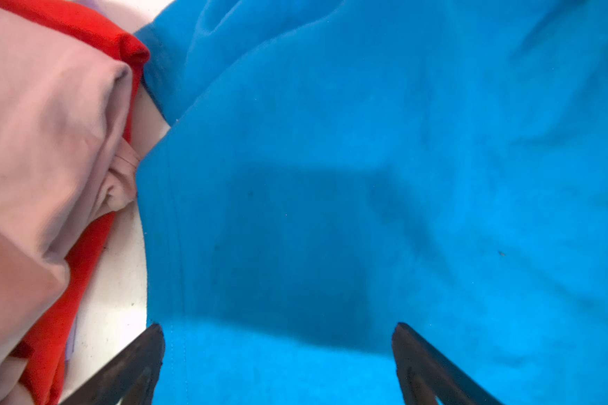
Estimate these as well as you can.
Query: Camera view: the folded pale pink t-shirt seen at (13, 145) left or right of the gripper? Answer in a sentence.
Result: With the gripper as reference, the folded pale pink t-shirt seen at (13, 145) sits to the left.
Query: Along the gripper's forward direction, how far do the fingertips have left to the folded pale pink t-shirt seen at (13, 145)? Round it. Answer in a sentence.
Result: The along-axis distance from the fingertips to the folded pale pink t-shirt seen at (13, 145) works out to 0.03 metres.
Query: up or down in the picture so the gripper points at the folded pale pink t-shirt seen at (13, 145)
Answer in a sentence.
Result: To point straight at the folded pale pink t-shirt seen at (13, 145), the robot's hand shifts in its camera picture up.
